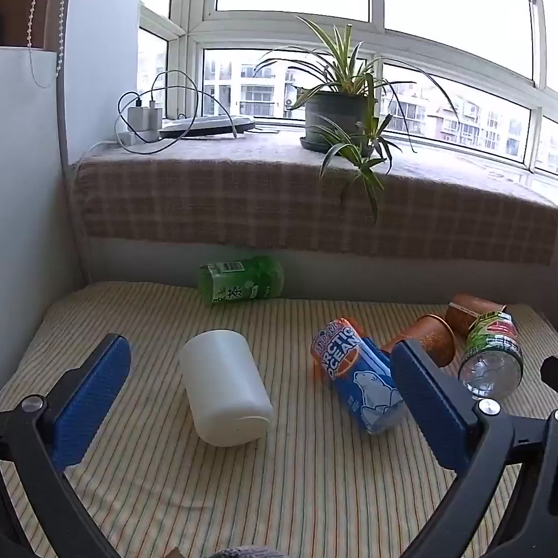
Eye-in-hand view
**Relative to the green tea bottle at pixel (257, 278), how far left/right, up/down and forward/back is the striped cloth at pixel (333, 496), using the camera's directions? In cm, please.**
right by 6.6; down by 17.4; back by 24.0

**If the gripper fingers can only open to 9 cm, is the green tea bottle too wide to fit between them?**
no

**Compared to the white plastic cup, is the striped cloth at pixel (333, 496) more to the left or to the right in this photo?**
right

